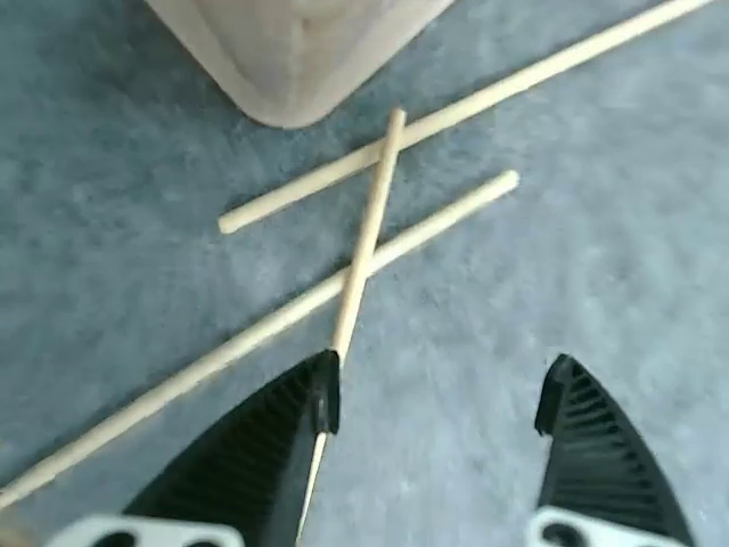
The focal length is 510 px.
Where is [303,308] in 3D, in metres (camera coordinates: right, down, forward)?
(-0.023, 0.012, 0.173)

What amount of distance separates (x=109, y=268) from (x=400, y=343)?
0.099 meters

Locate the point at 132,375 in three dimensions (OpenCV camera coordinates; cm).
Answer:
(-7.9, 3.3, 16.9)

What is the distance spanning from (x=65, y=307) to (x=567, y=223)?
170 millimetres

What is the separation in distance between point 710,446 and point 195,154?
21.6 centimetres

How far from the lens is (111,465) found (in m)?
0.169

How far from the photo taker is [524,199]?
178 mm

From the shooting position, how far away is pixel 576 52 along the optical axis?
17.0 centimetres

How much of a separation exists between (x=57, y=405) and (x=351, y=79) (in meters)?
0.143

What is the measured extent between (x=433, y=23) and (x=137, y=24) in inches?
3.72

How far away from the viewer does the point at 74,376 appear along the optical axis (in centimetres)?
16.7

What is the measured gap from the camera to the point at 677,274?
18.8cm

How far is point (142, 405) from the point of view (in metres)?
0.169

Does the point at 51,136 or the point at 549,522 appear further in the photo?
the point at 51,136

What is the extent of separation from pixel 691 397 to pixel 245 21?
0.673 ft

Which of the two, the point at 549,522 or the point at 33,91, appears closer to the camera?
the point at 549,522

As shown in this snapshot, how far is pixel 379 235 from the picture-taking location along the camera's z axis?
0.573 feet

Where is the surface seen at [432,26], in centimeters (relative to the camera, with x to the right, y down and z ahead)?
(2.0, -8.1, 16.9)

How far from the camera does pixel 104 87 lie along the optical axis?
6.39 inches

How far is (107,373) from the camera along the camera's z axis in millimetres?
168
